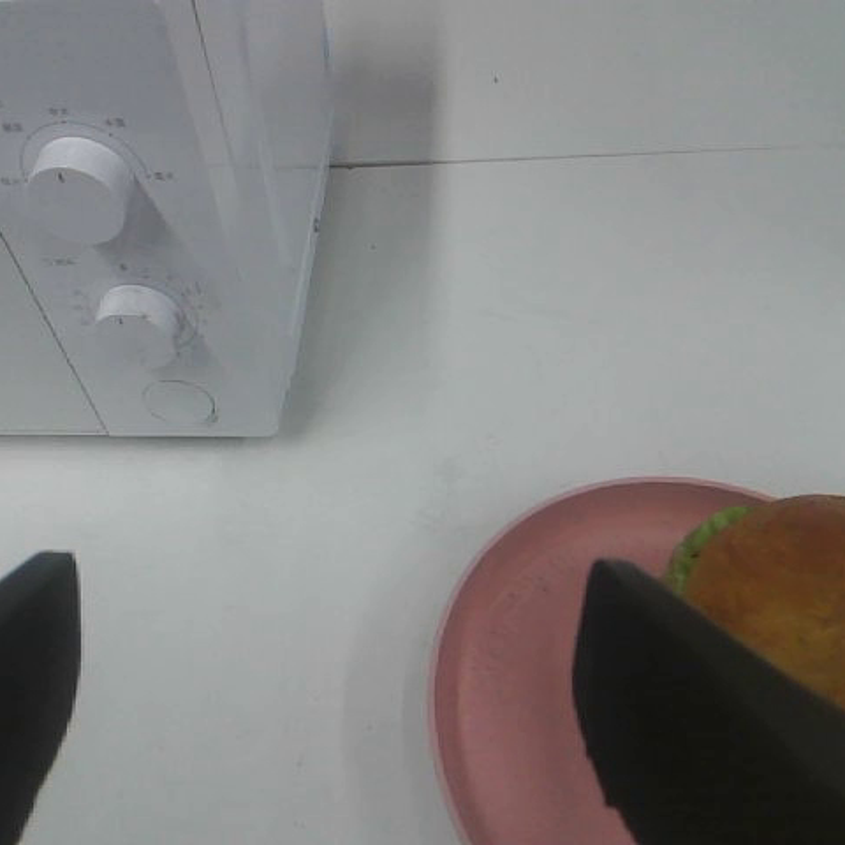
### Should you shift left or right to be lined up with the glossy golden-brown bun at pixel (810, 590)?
right

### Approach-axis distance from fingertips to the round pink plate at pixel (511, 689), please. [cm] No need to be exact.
approximately 20 cm

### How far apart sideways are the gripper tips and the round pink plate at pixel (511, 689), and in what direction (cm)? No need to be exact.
right by 8 cm

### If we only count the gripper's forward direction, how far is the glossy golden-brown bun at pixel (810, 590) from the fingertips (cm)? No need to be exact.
approximately 13 cm

